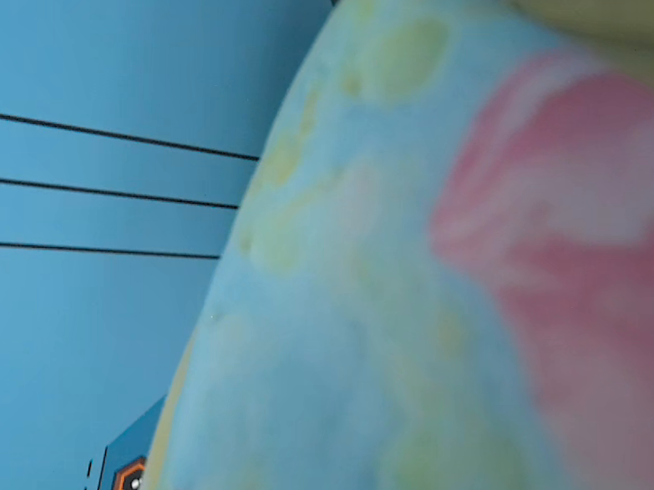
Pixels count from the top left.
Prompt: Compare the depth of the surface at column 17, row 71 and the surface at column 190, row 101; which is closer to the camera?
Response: surface at column 17, row 71

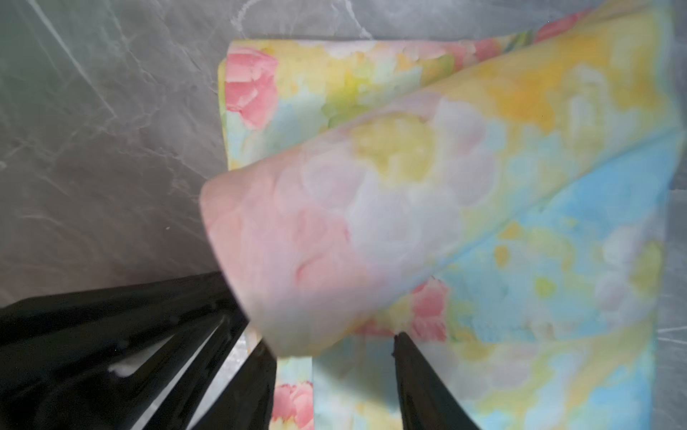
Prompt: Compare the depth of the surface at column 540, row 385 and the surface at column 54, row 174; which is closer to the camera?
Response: surface at column 540, row 385

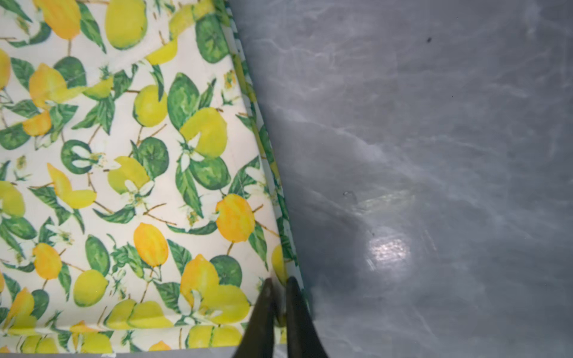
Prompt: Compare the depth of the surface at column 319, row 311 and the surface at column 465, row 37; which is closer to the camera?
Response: surface at column 465, row 37

